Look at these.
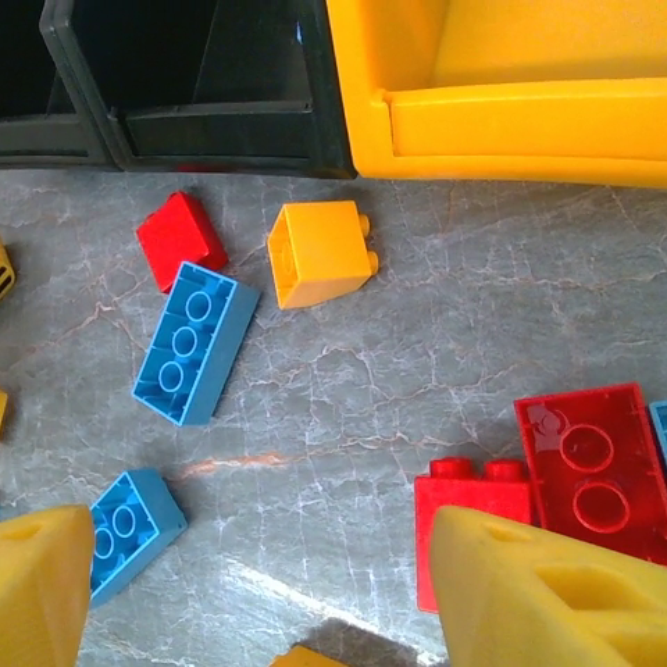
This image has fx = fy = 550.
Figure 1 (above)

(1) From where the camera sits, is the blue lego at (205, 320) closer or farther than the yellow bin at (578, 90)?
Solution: Farther
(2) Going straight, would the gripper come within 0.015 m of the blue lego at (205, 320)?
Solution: No
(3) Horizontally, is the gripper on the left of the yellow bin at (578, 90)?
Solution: Yes
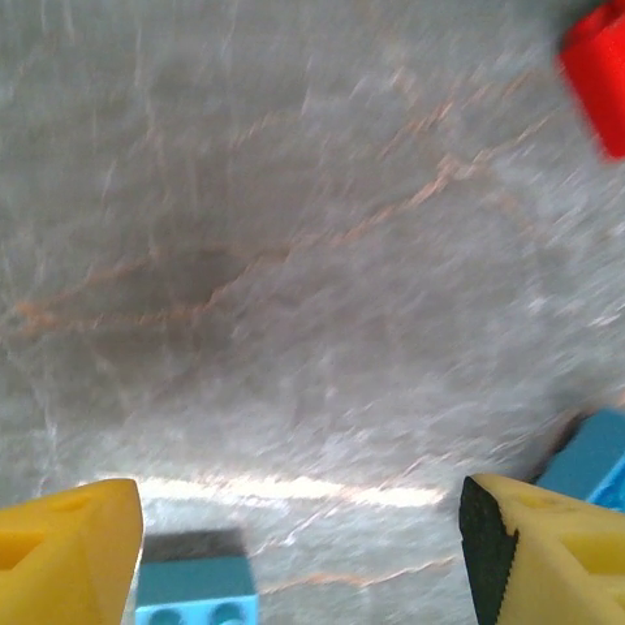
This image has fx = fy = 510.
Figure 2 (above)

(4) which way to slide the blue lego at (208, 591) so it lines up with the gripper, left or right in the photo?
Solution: Right
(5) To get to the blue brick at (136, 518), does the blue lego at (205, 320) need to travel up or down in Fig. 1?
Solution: Down
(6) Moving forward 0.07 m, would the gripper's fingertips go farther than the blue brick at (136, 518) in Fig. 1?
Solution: No
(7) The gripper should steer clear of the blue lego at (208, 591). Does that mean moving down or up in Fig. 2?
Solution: Up
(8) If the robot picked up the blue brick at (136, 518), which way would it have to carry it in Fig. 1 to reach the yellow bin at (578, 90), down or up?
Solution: Up
